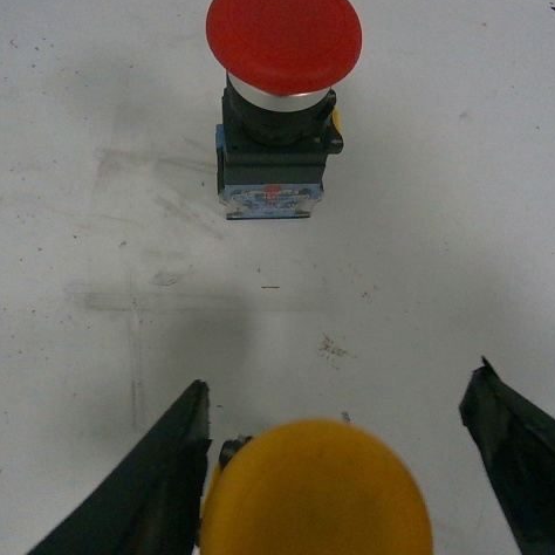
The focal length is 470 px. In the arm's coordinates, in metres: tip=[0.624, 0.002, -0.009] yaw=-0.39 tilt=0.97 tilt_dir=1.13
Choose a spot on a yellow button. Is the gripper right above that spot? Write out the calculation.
Yellow button: at (315, 491)
Where the gripper would land: (290, 422)
Gap right in the picture ≈ -0.004 m
Gap up in the picture ≈ -0.022 m
Picture right, in the arm's axes = (cos(yaw), sin(yaw)) = (cos(-0.39), sin(-0.39)) = (0.925, -0.380)
Picture up, in the arm's axes = (-sin(yaw), cos(yaw)) = (0.380, 0.925)
Move = gap right × picture right + gap up × picture up = -0.004 × (0.925, -0.380) + (-0.022) × (0.380, 0.925) = (-0.012, -0.019) m
New position = tip + move = (0.624, 0.002) + (-0.012, -0.019) = (0.612, -0.017) m
Length of the move = √((-0.012)² + (-0.019)²) = 0.022 m
Lined up (within 0.02 m)? 0.022 ≥ 0.02, so no
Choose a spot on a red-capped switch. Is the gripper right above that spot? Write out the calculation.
Red-capped switch: at (282, 34)
Where the gripper would land: (290, 422)
Gap right in the picture ≈ -0.010 m
Gap up in the picture ≈ 0.078 m
Picture right, in the arm's axes = (cos(yaw), sin(yaw)) = (cos(-0.39), sin(-0.39)) = (0.925, -0.380)
Picture up, in the arm's axes = (-sin(yaw), cos(yaw)) = (0.380, 0.925)
Move = gap right × picture right + gap up × picture up = -0.010 × (0.925, -0.380) + 0.078 × (0.380, 0.925) = (0.020, 0.076) m
New position = tip + move = (0.624, 0.002) + (0.020, 0.076) = (0.644, 0.078) m
Length of the move = √(0.020² + 0.076²) = 0.079 m
Lined up (within 0.02 m)? 0.079 ≥ 0.02, so no
